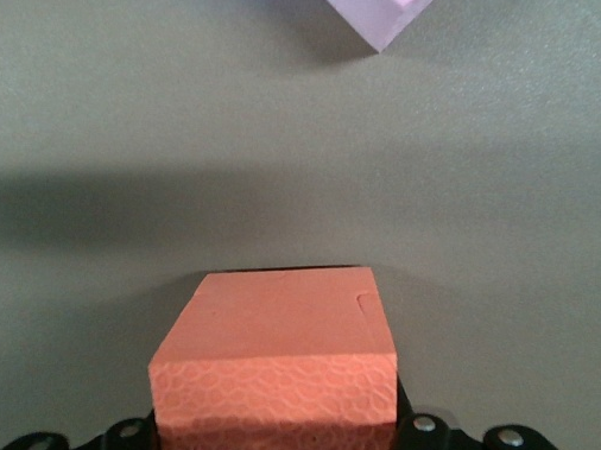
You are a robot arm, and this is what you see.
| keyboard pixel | Keyboard not found |
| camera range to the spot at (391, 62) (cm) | 15.9 |
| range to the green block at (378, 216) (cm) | Not visible |
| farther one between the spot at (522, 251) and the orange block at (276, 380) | spot at (522, 251) |
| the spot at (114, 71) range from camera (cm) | 16.6 |
